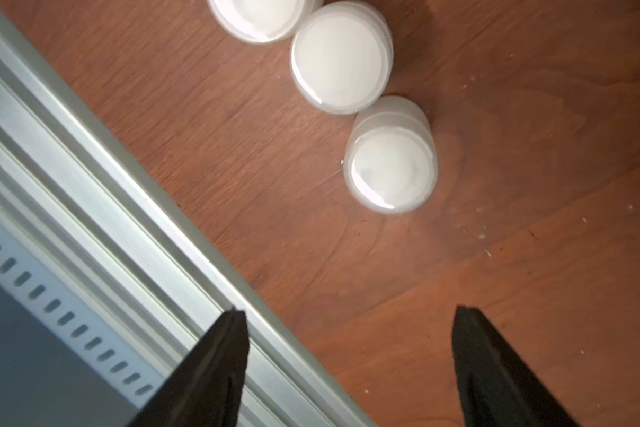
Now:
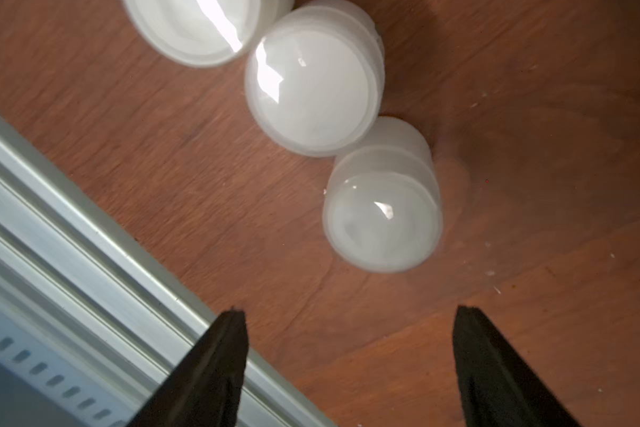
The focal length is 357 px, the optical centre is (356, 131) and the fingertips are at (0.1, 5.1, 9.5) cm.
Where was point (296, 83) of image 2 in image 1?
[329, 55]
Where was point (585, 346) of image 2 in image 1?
[567, 307]
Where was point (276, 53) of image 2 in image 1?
[315, 33]
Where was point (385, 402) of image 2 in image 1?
[390, 367]
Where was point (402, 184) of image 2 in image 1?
[407, 137]
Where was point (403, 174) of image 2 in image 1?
[407, 129]
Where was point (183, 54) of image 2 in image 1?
[244, 34]
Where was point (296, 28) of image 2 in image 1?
[330, 14]
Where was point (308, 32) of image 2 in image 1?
[339, 17]
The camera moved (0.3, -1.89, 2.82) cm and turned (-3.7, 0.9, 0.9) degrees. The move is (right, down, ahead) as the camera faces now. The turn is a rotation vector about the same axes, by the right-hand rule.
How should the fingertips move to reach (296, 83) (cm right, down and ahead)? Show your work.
Match in image 1: (329, 55)
Lens distortion: small, but non-square pixels can throw off triangulation
Estimated depth ≈ 8.3 cm
Right of the camera = (x - centre x) × depth / focal length = (296 - 356) × 8.3 / 357 = -1.4 cm
Down from the camera = (y - centre y) × depth / focal length = (83 - 131) × 8.3 / 357 = -1.1 cm
Offset = (right, down, depth) - fingertips = (-1.4, -1.1, 8.3) - (0.1, 5.1, 9.5) = (-1.5, -6.2, -1.2) cm
Between the fingers? no
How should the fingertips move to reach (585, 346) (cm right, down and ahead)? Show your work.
Match in image 1: (567, 307)
Lens distortion: small
Without the rotation = (567, 307) rotated by (3.7, -0.9, -0.9) degrees = (556, 275)
Parallax in y = 275 - 346 = -71 px
Pixels from centre = 275 - 131 = 144 px
Depth = (focal length × move down - pixels from centre × move ahead) / parallax = (357 × (-1.89) - 144 × 2.82) / (-71) = (-674.73 - 406.08) / (-71) = -1080.81 / (-71) = 15.2 cm
Right of the camera ≈ 9.8 cm
Down from the camera ≈ 8.6 cm
Offset = (right, down, depth) - fingertips = (9.8, 8.6, 15.2) - (0.1, 5.1, 9.5) = (9.7, 3.5, 5.7) cm
Between the fingers? no
